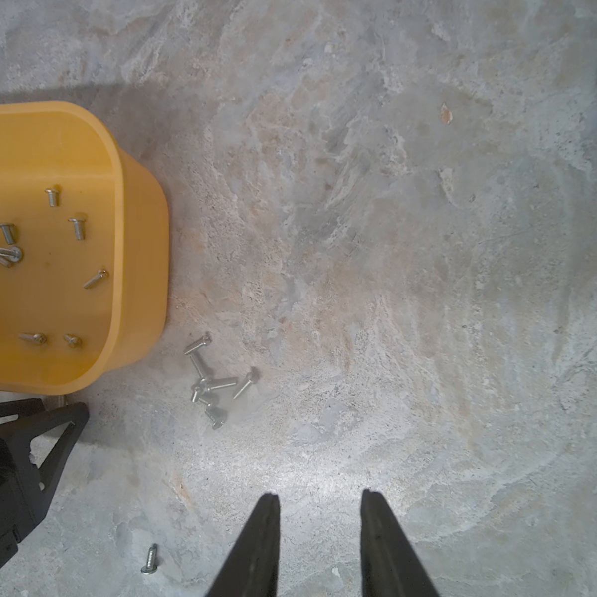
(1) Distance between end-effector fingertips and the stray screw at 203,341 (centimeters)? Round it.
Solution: 19 centimetres
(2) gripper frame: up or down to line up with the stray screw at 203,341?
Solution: down
